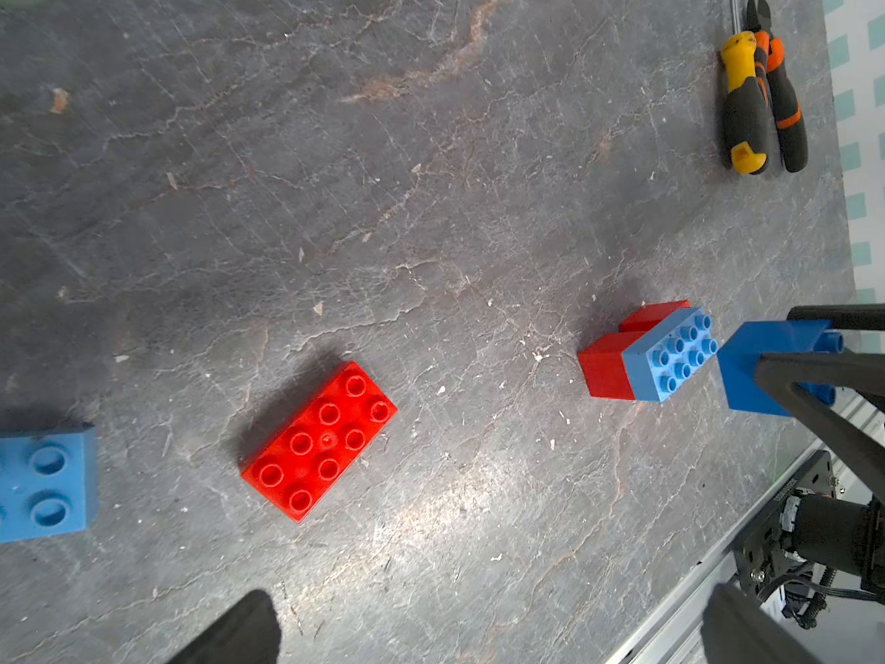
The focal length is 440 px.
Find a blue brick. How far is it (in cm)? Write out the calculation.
Position in the image: (19, 478)
Opposite edges: (17, 434), (25, 539)
Span in pixels = √((25 - 17)² + (539 - 434)²) = 105 px
Actual span ≈ 3.3 cm
Depth = focal length · actual span / span in pixels = 440 · 3.3 / 105 = 13.8 cm
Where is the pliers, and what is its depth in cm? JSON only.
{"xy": [758, 21], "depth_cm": 41.1}
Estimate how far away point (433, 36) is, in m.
0.24
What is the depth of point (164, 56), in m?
0.18
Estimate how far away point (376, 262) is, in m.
0.23
